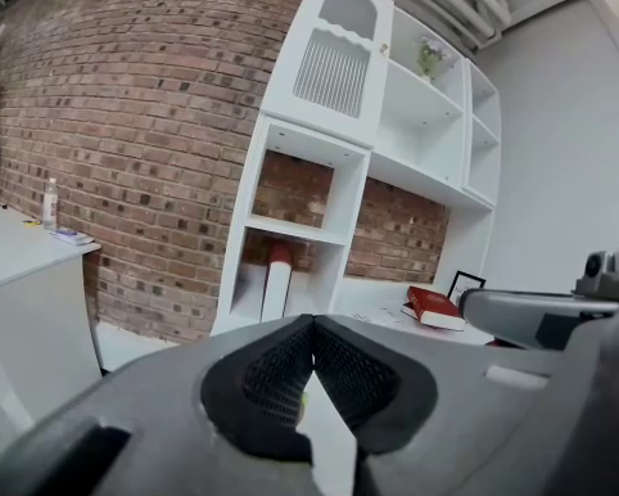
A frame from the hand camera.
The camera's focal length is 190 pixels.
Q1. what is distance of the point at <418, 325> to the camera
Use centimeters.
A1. 62.6

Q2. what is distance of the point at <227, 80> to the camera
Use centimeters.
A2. 56.4

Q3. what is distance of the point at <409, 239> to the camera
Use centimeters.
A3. 91.8

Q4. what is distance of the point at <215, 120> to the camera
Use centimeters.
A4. 59.9

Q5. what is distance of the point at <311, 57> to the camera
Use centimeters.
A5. 35.3

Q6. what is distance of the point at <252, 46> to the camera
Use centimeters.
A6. 54.0

